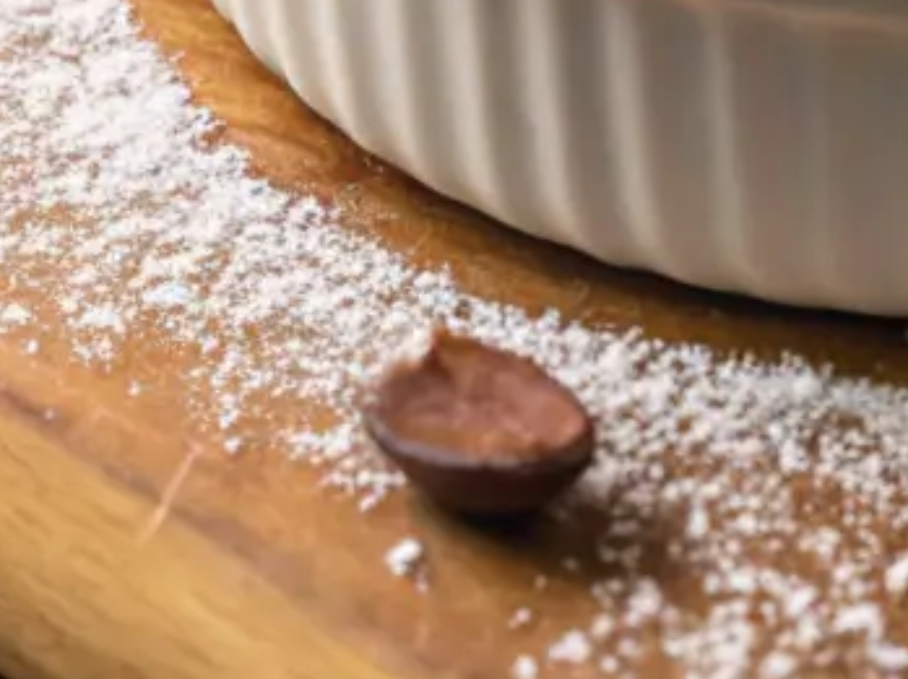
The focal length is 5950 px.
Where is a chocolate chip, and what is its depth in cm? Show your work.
Pixel: (482, 430)
Endpoints: (373, 388), (586, 466)
Apparent span = √((586 − 373)² + (466 − 388)²) = 227 px
Real span ≈ 1.3 cm
Distance = focal length × real span ÷ apparent span = 5950 × 1.3 ÷ 227 = 34.1 cm
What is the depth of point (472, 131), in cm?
35.2
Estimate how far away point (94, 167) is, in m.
0.361
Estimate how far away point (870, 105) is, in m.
0.338
